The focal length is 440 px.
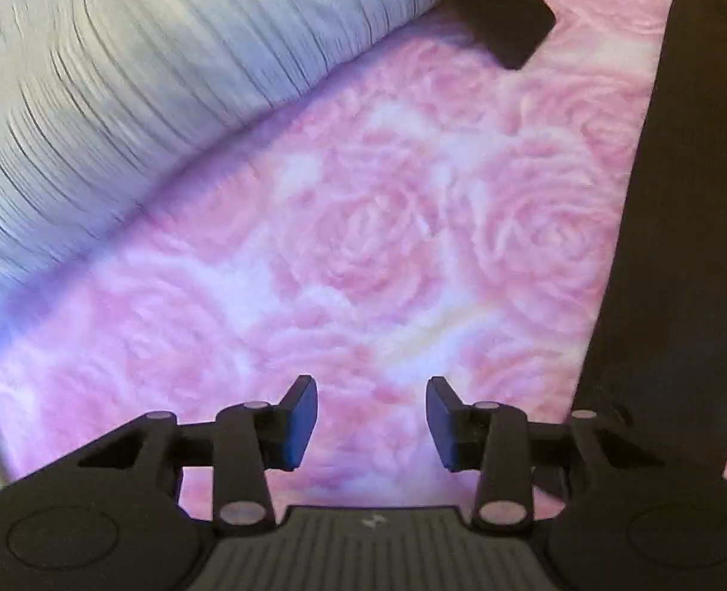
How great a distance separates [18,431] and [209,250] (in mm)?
267

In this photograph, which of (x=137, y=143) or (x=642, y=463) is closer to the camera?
(x=642, y=463)

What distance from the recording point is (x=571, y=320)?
23.2cm

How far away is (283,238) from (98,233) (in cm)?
13.3

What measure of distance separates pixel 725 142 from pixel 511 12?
172 millimetres

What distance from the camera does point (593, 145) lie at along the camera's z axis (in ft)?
0.78

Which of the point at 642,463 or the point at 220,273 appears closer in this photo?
the point at 642,463

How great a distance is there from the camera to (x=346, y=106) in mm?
277

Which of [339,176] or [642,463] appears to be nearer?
[642,463]

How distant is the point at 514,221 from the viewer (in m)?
0.24

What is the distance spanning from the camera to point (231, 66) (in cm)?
23.5

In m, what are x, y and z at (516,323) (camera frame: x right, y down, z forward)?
(0.086, 0.016, 0.238)

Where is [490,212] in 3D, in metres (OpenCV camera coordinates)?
(0.074, -0.048, 0.246)

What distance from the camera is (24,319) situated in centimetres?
26.8

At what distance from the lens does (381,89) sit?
0.27 meters

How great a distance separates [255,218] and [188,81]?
9.9cm

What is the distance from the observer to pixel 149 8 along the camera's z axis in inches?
7.75

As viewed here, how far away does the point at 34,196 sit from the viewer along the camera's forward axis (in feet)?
0.72

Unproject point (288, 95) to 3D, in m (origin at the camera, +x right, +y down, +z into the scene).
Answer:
(-0.051, -0.133, 0.270)

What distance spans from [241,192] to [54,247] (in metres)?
0.14

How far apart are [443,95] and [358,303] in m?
0.15
